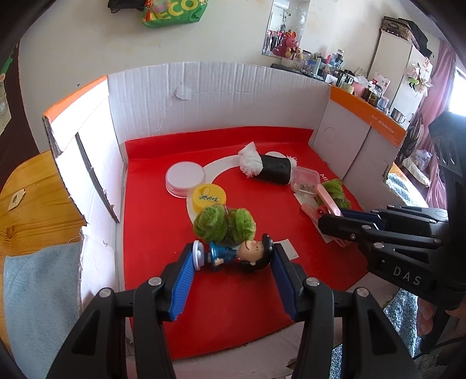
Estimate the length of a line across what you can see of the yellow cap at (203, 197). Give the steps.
Real size ≈ 2.9 cm
Opposite edges: (191, 201), (224, 191)
Size in pixels = √((224 − 191)² + (201 − 191)²) = 34 px
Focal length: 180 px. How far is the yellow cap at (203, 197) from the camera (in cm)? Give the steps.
Distance = focal length × real size ÷ size in pixels = 180 × 2.9 ÷ 34 = 15.4 cm
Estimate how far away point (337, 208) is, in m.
0.138
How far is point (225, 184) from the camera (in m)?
0.176
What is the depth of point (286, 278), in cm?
7.8
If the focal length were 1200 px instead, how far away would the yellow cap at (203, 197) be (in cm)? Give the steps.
Distance = focal length × real size ÷ size in pixels = 1200 × 2.9 ÷ 34 = 102.4 cm
